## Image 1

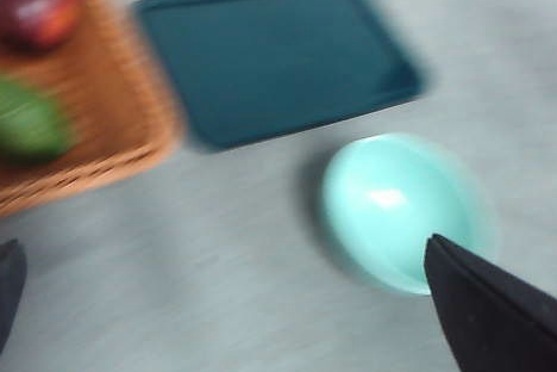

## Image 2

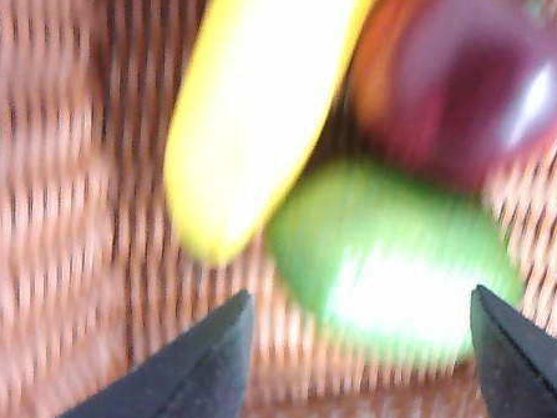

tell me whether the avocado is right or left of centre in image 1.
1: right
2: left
2
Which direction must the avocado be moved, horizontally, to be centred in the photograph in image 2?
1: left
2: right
1
